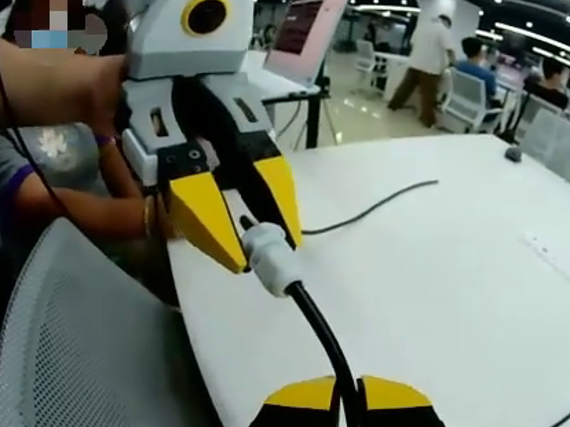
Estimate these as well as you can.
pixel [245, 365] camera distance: 10 in.
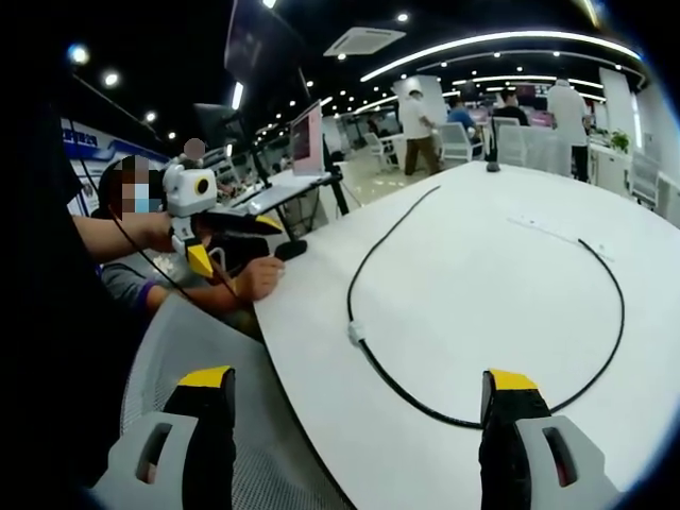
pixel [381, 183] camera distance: 150 in.
